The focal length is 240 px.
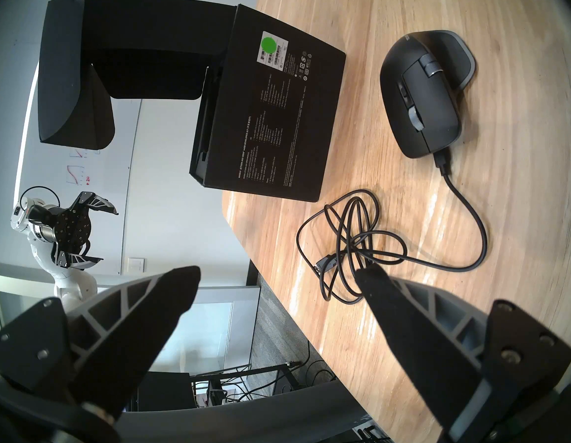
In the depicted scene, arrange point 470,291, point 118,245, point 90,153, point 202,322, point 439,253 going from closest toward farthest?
1. point 470,291
2. point 439,253
3. point 90,153
4. point 118,245
5. point 202,322

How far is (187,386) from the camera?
1.185 metres

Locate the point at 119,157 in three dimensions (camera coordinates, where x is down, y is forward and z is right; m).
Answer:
(-0.485, 1.691, -1.285)

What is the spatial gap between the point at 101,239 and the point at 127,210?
317 millimetres

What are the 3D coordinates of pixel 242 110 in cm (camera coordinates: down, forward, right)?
(-12.4, 25.5, -4.7)

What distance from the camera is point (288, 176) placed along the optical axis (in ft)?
0.983

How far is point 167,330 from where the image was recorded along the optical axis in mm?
82

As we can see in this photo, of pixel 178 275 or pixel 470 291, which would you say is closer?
pixel 178 275

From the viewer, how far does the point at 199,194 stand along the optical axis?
2.026 metres

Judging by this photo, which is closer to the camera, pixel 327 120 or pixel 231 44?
pixel 231 44

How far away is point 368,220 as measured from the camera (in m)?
0.244

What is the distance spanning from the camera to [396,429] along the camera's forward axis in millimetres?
189

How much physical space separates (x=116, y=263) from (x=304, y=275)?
2066mm

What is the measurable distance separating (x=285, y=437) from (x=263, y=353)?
195.9 centimetres

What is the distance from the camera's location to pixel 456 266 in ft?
0.555

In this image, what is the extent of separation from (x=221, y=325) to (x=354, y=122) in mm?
2421

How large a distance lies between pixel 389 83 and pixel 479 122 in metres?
0.077

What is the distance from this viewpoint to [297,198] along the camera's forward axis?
31.4 cm

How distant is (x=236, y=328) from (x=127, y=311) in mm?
2540

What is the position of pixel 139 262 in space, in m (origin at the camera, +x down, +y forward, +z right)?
(0.356, 1.911, -1.223)

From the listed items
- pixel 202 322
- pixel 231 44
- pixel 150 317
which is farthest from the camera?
pixel 202 322

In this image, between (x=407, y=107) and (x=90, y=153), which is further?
(x=90, y=153)

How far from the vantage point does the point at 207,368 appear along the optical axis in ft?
7.614
